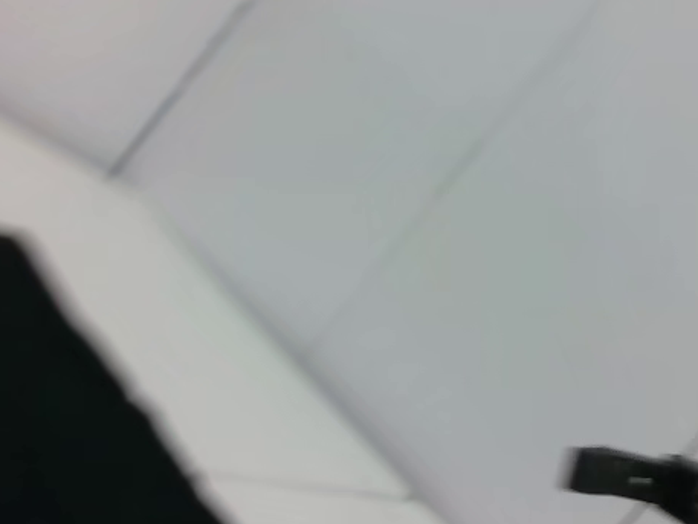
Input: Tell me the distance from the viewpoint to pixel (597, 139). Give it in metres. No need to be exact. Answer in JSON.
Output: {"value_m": 0.98}
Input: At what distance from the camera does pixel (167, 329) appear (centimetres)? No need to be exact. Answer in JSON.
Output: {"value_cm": 84}
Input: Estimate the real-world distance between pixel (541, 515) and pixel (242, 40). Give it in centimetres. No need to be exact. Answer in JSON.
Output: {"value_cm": 69}
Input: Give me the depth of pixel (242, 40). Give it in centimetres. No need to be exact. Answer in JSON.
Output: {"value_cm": 121}
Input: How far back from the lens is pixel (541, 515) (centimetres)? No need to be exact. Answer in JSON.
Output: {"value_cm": 92}
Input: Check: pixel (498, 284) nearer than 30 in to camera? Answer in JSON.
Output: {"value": false}
